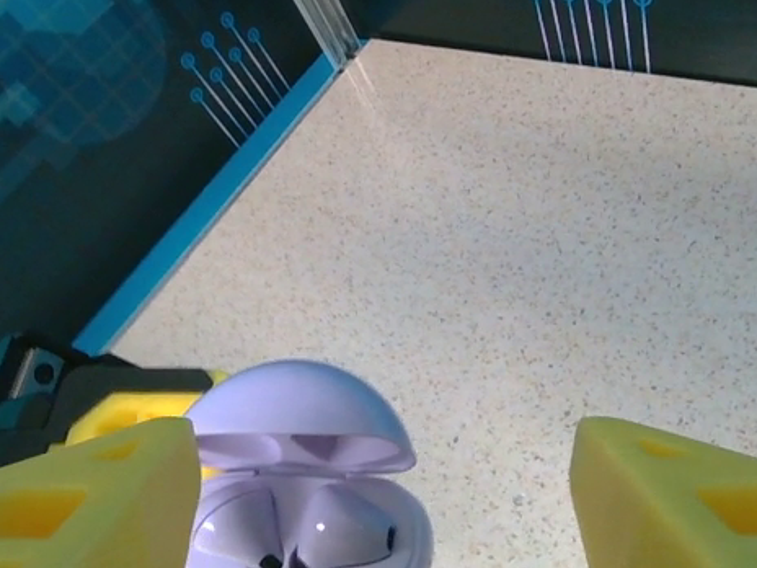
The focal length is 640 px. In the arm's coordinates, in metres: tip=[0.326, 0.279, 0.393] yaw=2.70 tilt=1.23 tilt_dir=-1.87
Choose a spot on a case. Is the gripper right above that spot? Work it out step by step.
Case: at (299, 493)
Going straight down, the gripper lands at: (444, 510)
Error right in the picture ≈ -0.025 m
Error up in the picture ≈ 0.004 m
Picture right, in the arm's axes = (cos(yaw), sin(yaw)) = (cos(2.70), sin(2.70)) = (-0.904, 0.427)
Picture up, in the arm's axes = (-sin(yaw), cos(yaw)) = (-0.427, -0.904)
Move = error right × picture right + error up × picture up = -0.025 × (-0.904, 0.427) + 0.004 × (-0.427, -0.904) = (0.021, -0.014) m
New position = tip + move = (0.326, 0.279) + (0.021, -0.014) = (0.347, 0.265) m
Length of the move = √(0.021² + (-0.014)²) = 0.025 m
Lined up (within 0.02 m)? 0.025 ≥ 0.02, so no
